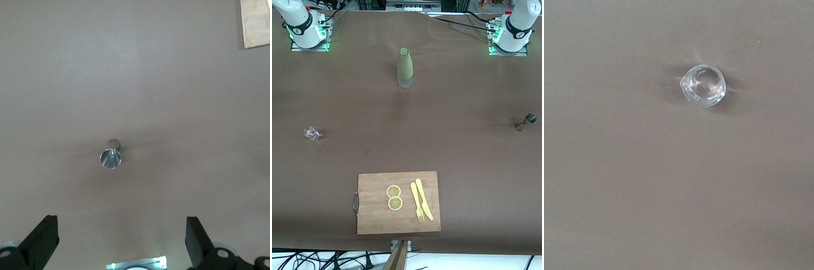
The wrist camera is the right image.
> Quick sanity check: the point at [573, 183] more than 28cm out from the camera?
yep
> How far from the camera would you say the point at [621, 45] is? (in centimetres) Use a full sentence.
From where the picture was taken, the point at [621, 45] is about 55.9cm away.
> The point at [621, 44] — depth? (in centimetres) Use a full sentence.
The range from the camera to the point at [621, 44] is 55.8cm.
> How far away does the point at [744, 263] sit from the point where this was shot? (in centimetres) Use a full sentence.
The distance from the camera to the point at [744, 263] is 60.6cm.
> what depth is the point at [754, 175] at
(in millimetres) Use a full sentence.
Relative to the camera, the point at [754, 175] sits at a depth of 575mm.
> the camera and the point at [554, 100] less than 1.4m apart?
yep
